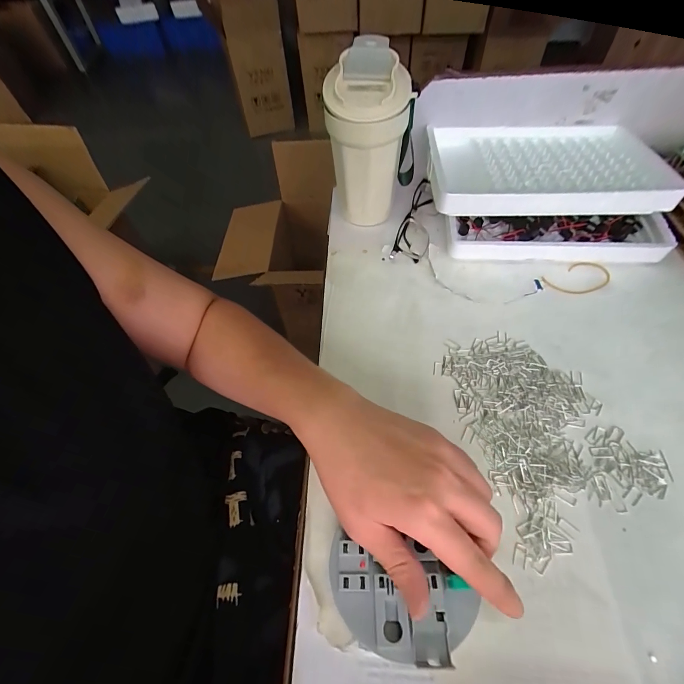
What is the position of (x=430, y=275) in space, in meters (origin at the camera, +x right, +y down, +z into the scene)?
(0.106, -0.080, 0.413)

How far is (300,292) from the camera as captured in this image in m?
0.860

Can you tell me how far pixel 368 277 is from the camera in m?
0.417

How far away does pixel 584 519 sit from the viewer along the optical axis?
0.264 m

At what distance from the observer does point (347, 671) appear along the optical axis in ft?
0.738

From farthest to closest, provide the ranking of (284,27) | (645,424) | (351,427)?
(284,27)
(645,424)
(351,427)

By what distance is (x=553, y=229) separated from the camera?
0.407m

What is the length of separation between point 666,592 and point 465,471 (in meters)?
0.166

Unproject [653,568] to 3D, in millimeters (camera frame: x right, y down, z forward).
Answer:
(221, 161, 245)

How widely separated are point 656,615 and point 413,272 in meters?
0.347

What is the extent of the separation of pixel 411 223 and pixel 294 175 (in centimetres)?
57.4

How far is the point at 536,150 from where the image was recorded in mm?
419

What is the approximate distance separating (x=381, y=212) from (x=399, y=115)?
0.398 feet

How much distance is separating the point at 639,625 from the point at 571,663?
0.175 ft

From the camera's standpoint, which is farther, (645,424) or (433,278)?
(433,278)

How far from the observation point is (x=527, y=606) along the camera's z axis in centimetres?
23.8

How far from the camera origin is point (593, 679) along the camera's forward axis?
21.6 cm

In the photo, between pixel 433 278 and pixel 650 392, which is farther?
pixel 433 278

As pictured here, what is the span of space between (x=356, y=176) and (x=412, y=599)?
40.2 centimetres

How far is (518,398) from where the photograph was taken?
31.7 cm

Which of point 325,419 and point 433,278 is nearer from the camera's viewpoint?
point 325,419

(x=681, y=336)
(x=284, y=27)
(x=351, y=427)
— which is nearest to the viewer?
(x=351, y=427)

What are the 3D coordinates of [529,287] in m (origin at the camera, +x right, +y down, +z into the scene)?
(0.213, -0.062, 0.394)
